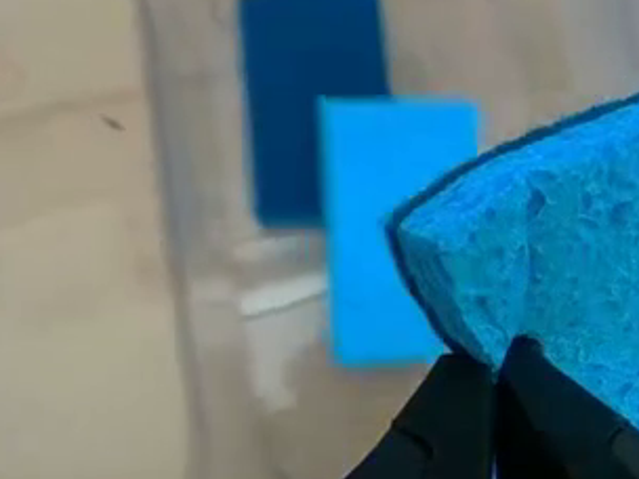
Relative to the camera, the spot at (179, 55) sits at a depth of 31.7 centimetres.
The photo places the spot at (347, 290) at a depth of 26.3 centimetres.
The depth of the spot at (91, 259) is 29.9 centimetres.
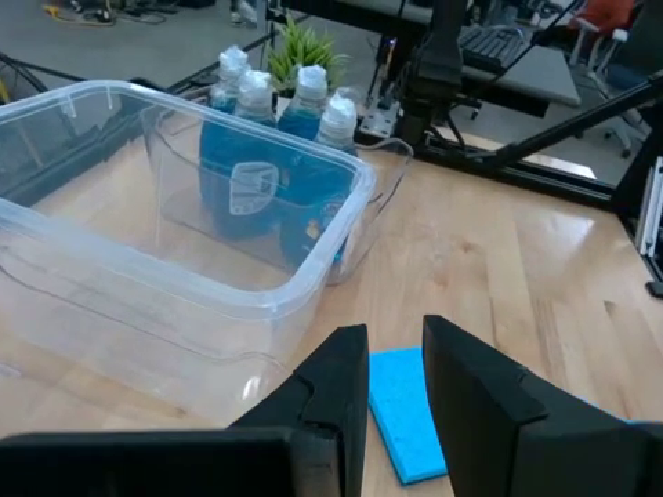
Relative to the camera, the spot at (274, 214) sits at a depth of 43.1 centimetres.
The photo places the spot at (402, 300) at a depth of 45.5 centimetres.
The depth of the spot at (61, 20) is 371.0 centimetres.
